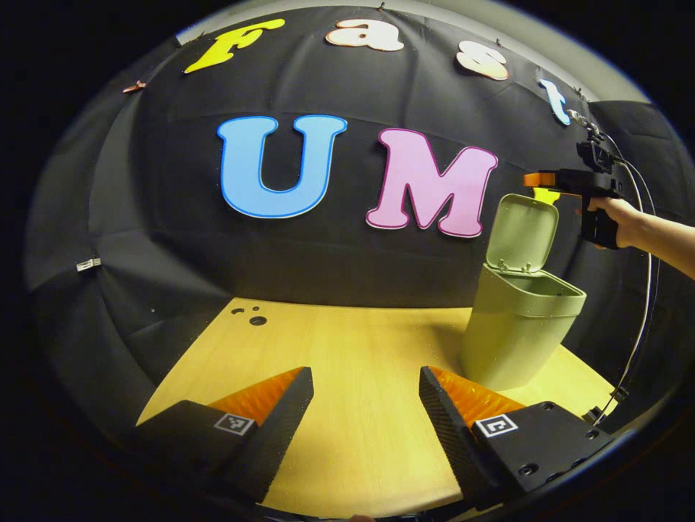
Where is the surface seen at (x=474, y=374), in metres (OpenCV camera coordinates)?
(0.270, 0.278, 0.389)

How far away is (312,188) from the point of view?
0.536 meters

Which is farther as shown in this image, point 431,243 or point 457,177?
point 431,243

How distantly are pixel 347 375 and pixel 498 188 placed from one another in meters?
0.690

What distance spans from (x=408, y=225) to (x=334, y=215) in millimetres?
198

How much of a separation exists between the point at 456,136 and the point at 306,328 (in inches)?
28.61

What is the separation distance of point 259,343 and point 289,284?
0.224m

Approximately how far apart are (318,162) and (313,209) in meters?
0.134

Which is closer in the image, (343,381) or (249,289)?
(343,381)

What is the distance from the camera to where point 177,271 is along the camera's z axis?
597 millimetres

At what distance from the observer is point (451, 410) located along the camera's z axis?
80 millimetres

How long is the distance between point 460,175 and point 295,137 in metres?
0.436

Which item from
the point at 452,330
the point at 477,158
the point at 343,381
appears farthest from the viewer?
the point at 452,330

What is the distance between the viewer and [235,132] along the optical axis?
450 mm

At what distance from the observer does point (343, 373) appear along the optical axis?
1.474 feet

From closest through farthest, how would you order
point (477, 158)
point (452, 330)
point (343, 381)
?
1. point (343, 381)
2. point (477, 158)
3. point (452, 330)

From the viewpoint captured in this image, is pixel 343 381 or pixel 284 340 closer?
pixel 343 381

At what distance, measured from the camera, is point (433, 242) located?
2.048ft

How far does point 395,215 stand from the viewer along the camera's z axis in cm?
58.0

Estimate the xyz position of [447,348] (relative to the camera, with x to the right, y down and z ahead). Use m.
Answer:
(0.267, 0.266, 0.541)

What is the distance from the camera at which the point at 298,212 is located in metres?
0.560

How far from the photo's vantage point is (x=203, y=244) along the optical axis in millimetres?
590

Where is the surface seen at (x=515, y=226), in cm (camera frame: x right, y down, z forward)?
(39.1, -9.7, 43.7)
